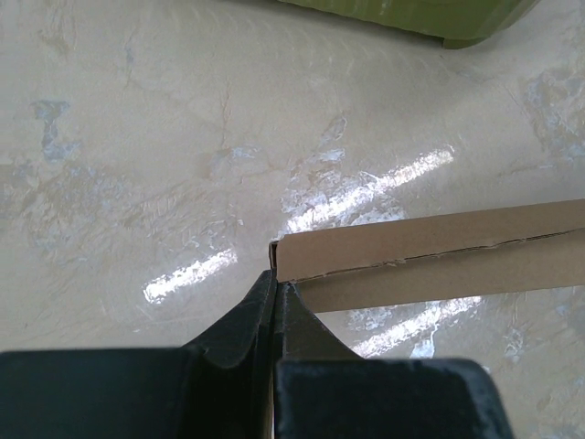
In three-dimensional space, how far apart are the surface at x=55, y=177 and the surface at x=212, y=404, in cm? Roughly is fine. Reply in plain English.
The distance separating the surface at x=55, y=177 and the surface at x=212, y=404 is roughly 32 cm.
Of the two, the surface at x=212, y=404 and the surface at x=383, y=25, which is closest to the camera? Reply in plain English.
Between the surface at x=212, y=404 and the surface at x=383, y=25, the lens is nearest to the surface at x=212, y=404.
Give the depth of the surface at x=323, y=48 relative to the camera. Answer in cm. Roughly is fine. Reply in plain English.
The camera sees the surface at x=323, y=48 at a depth of 30 cm.
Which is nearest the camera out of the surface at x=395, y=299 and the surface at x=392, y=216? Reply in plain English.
Out of the surface at x=395, y=299 and the surface at x=392, y=216, closest to the camera is the surface at x=395, y=299.
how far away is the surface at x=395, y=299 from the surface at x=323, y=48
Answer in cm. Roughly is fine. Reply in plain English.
Measured in 3D, the distance from the surface at x=323, y=48 to the surface at x=395, y=299 is 24 cm.
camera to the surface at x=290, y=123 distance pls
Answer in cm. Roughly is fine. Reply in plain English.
From the lens, the surface at x=290, y=123 is about 29 cm away.
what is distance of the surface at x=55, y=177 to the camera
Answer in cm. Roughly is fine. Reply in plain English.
The depth of the surface at x=55, y=177 is 30 cm.
